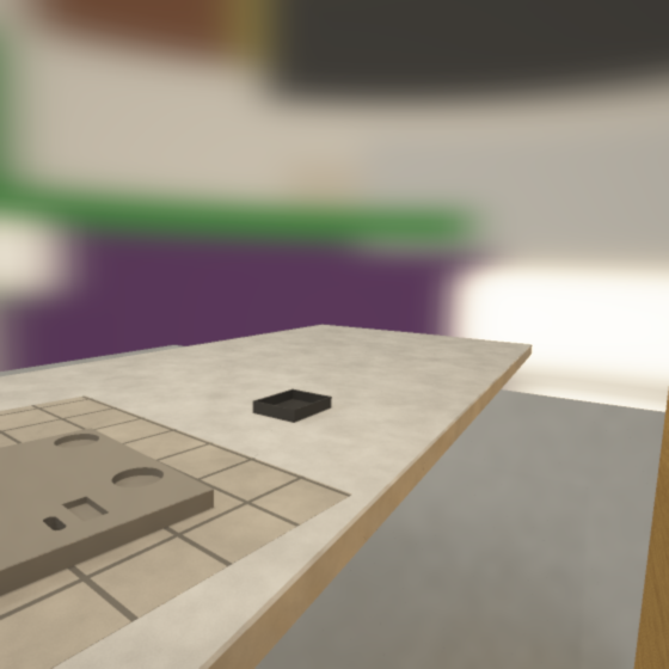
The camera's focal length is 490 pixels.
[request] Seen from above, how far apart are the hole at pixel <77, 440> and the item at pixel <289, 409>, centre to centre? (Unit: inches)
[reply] approx. 9.6 in
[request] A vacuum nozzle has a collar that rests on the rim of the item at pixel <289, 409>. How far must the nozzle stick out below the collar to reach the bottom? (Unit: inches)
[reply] approx. 0.5 in
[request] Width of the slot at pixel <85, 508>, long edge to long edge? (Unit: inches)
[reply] approx. 0.6 in
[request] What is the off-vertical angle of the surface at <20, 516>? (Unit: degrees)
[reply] approx. 90 deg
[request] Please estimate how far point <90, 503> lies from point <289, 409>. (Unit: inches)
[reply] approx. 10.1 in
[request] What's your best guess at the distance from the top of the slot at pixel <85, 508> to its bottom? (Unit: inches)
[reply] approx. 0.2 in
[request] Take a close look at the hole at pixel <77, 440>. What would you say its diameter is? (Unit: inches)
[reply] approx. 1.4 in
